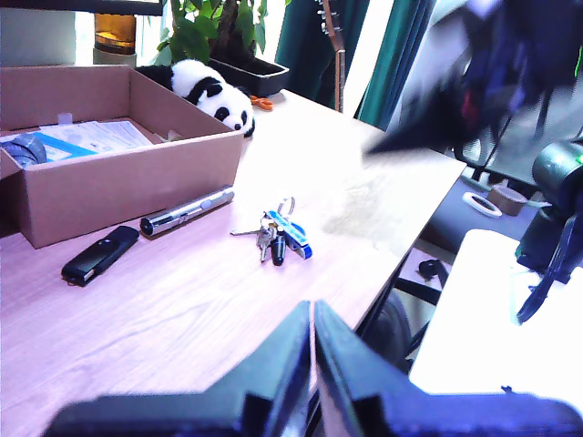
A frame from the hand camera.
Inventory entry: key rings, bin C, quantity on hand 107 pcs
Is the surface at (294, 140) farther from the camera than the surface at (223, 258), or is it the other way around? The surface at (294, 140)
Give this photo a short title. Desk with box and keys
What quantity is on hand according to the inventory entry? 107 pcs
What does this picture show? A gripper points at a light wooden desk holding an open cardboard box, a set of keys, two small slim objects and a panda plush, with a plant and a guitar neck behind.
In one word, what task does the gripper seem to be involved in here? Grasping
